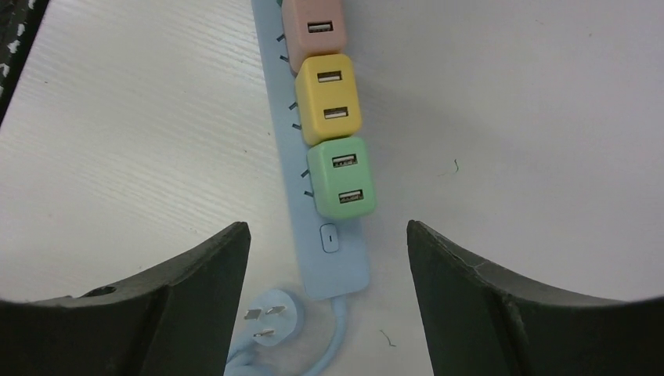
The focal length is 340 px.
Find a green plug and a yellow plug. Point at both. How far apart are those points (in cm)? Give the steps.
Green plug: at (337, 160), depth ≈ 17.1 cm
Yellow plug: at (326, 89), depth ≈ 16.6 cm
Offset across the image ≈ 3.5 cm
Depth offset = 17.1 - 16.6 = 0.5 cm
Straight-line distance = √(offset across the image² + depth offset²) = √(3.5² + 0.5²) = 3.5 cm
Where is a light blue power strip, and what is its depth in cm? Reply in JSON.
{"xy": [330, 247], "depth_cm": 21.4}
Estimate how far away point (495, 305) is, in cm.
7.0
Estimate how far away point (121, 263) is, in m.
0.236
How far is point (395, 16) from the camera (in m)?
0.242
